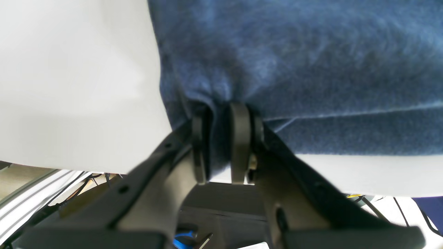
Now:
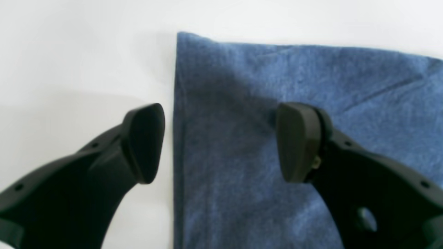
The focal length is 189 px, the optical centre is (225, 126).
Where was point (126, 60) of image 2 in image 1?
out of view
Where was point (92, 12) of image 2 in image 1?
out of view
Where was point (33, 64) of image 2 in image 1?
out of view
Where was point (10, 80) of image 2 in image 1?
out of view
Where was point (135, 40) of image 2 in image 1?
out of view
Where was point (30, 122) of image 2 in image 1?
out of view
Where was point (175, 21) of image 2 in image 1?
out of view
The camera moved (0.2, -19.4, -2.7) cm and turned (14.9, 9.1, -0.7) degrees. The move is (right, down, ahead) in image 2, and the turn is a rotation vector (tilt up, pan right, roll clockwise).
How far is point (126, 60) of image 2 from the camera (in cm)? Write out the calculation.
Match in image 1: out of view, so can't triangulate
Estimated depth ≈ 12.8 cm
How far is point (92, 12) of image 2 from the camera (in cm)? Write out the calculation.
Match in image 1: out of view, so can't triangulate
Estimated depth ≈ 12.6 cm
